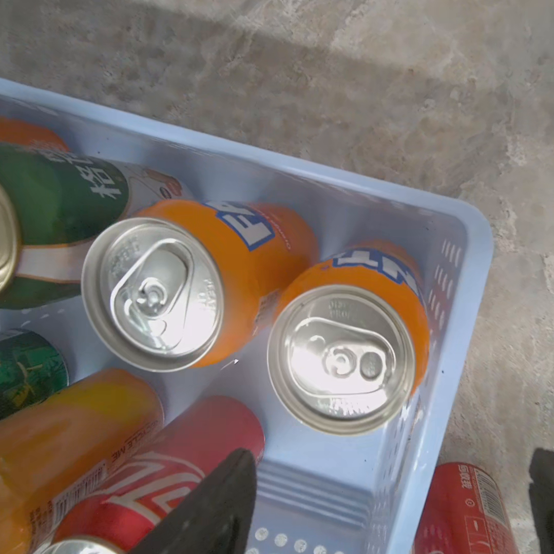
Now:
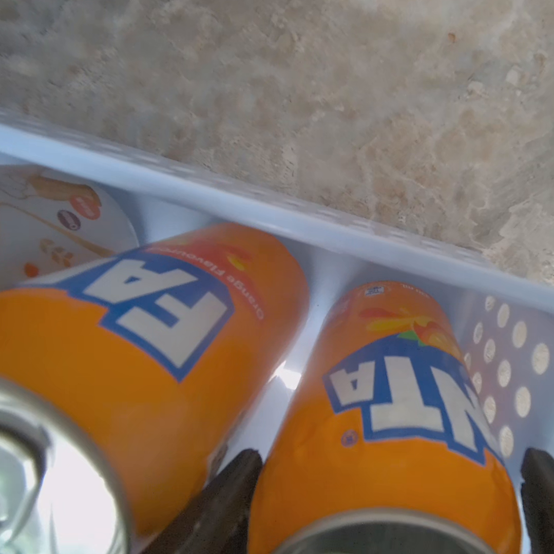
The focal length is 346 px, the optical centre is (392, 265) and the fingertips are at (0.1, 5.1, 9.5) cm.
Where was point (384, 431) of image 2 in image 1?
[343, 264]
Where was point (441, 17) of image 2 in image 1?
[403, 59]
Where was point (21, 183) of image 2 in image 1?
[140, 170]
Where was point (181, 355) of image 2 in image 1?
[250, 240]
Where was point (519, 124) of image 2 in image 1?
[462, 125]
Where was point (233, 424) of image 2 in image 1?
[272, 293]
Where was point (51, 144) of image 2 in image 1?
[177, 129]
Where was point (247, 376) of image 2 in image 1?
[281, 275]
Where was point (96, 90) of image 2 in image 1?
[181, 119]
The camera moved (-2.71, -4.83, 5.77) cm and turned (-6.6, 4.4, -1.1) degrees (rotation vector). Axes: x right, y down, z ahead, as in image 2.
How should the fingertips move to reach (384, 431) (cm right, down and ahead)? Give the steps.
Same point in image 1: (343, 264)
Lens distortion: small
With the camera's turn undone = (343, 264) rotated by (6.6, -4.4, 1.1) degrees = (315, 222)
Shift in y = 222 − 431 = -209 px
Pixels from centre = 222 − 265 = -43 px
Depth = (focal length × move down − pixels from centre × move ahead) / shift = (346 × (-4.83) − (-43) × 5.77) / (-209) = (-1671.18 − (-248.11)) / (-209) = -1423.07 / (-209) = 6.8 cm
Right of the camera ≈ -0.1 cm
Down from the camera ≈ 3.0 cm
From the fingertips = (right, down, depth) − fingertips = (-0.1, 3.0, 6.8) − (0.1, 5.1, 9.5) = (-0.2, -2.1, -2.7) cm
Between the fingers? no
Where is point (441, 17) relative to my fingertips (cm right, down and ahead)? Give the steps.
Same point in image 1: (403, 59)
Lens distortion: small
With the camera's turn undone = (403, 59) rotated by (6.6, -4.4, 1.1) degrees = (381, 1)
Shift in x = 381 − 441 = -60 px
Pixels from centre = 381 − 392 = -11 px
Depth = (focal length × move right − pixels from centre × move ahead) / shift = (346 × (-2.71) − (-11) × 5.77) / (-60) = (-937.66 − (-63.47)) / (-60) = -874.19 / (-60) = 14.6 cm
Right of the camera ≈ 2.1 cm
Down from the camera ≈ -9.8 cm
From the fingertips = (right, down, depth) − fingertips = (2.1, -9.8, 14.6) − (0.1, 5.1, 9.5) = (2.0, -14.9, 5.1) cm
Between the fingers? no
